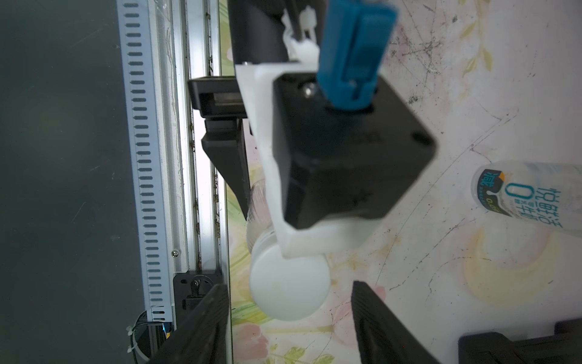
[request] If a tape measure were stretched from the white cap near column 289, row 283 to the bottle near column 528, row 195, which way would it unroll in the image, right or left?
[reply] right
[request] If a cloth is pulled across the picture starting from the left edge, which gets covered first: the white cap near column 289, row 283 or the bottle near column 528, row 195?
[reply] the white cap
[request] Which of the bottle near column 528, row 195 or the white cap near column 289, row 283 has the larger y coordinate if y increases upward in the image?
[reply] the bottle
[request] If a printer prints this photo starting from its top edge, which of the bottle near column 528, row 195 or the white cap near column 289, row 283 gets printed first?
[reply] the bottle
